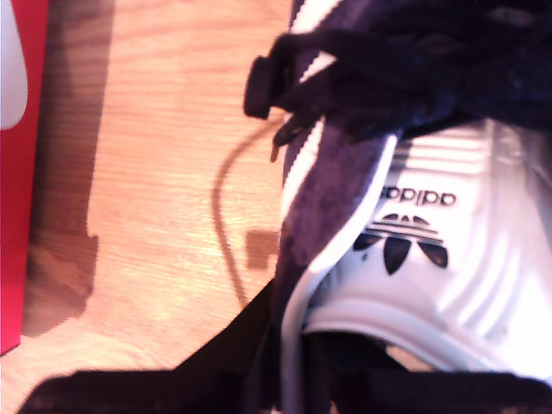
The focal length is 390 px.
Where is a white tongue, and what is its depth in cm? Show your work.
Pixel: (431, 260)
Edges: (427, 361), (449, 130)
Apparent size = √((449 − 427)² + (361 − 130)²) = 232 px
Actual size ≈ 4.8 cm
Depth = focal length × actual size / apparent size = 390 × 4.8 / 232 = 8.1 cm
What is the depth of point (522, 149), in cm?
8.3
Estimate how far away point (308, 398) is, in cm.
10.0
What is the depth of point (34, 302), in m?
0.201
